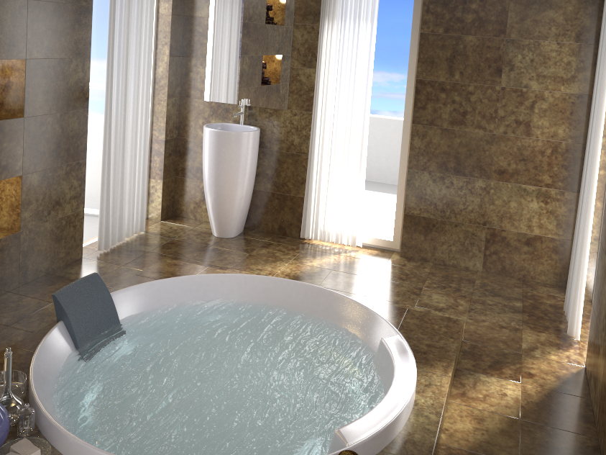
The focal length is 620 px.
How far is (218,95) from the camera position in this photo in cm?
526

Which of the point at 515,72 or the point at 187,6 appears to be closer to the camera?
the point at 515,72

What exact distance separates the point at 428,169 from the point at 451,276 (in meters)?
0.81

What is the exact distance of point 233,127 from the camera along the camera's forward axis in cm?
523

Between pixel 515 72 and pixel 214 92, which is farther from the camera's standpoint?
pixel 214 92

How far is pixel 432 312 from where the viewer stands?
4.15 metres

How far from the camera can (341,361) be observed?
3.35 metres

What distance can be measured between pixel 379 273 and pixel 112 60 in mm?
2484

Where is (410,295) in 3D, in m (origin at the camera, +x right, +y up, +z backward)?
(0.73, -0.45, -4.39)

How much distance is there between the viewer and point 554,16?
4204mm

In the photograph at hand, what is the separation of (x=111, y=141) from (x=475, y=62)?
108 inches

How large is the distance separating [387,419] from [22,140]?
2667 mm

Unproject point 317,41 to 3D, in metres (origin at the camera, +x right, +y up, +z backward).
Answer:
(0.11, 1.48, -4.84)

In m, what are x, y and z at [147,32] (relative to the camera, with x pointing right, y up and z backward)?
(-1.23, 1.51, -4.70)

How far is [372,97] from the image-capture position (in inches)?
782

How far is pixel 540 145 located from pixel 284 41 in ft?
7.07

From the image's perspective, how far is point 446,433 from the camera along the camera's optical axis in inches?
118

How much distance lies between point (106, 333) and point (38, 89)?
1.56 m

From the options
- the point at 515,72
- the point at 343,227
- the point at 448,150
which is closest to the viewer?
the point at 515,72

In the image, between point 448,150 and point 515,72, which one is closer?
point 515,72

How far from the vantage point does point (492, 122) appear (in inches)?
179

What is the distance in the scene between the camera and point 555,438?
3.00 m

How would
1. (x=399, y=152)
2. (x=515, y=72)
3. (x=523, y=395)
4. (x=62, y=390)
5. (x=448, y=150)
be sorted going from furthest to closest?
(x=399, y=152) → (x=448, y=150) → (x=515, y=72) → (x=523, y=395) → (x=62, y=390)
